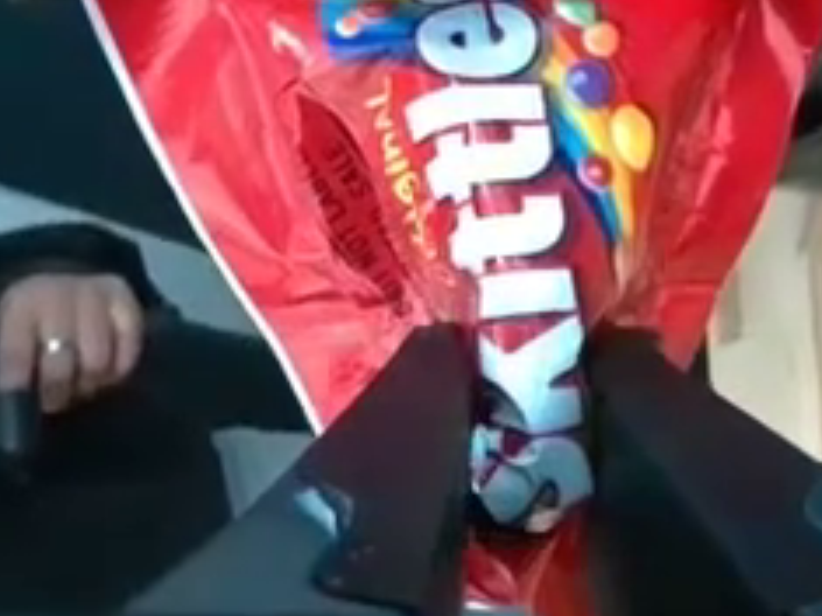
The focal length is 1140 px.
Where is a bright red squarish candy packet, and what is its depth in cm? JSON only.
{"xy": [466, 124], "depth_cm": 9.6}
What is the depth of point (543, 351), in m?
0.09
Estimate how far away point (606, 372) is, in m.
0.09
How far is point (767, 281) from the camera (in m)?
0.48
